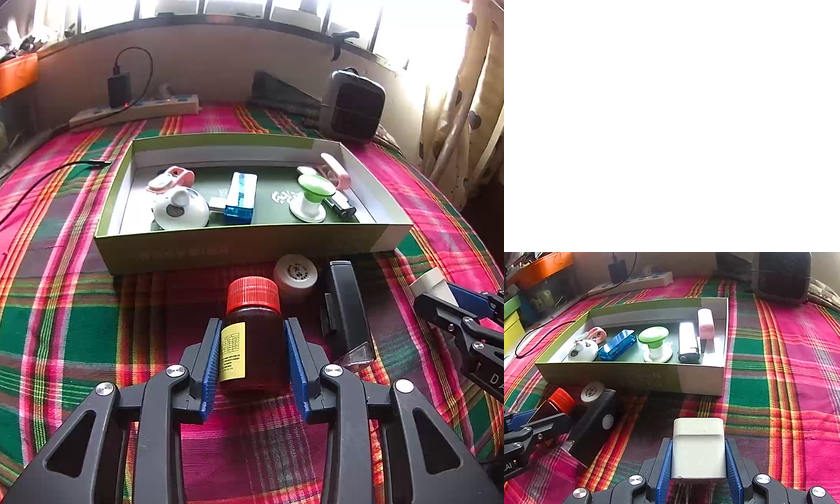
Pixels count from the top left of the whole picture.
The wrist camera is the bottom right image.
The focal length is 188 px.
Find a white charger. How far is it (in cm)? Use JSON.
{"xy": [698, 448], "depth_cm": 10.9}
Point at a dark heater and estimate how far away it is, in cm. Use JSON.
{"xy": [782, 269], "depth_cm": 26.3}
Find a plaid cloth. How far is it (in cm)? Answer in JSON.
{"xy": [820, 375], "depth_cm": 17.9}
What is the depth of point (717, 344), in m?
0.219
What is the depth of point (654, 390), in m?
0.178
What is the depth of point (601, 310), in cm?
26.9
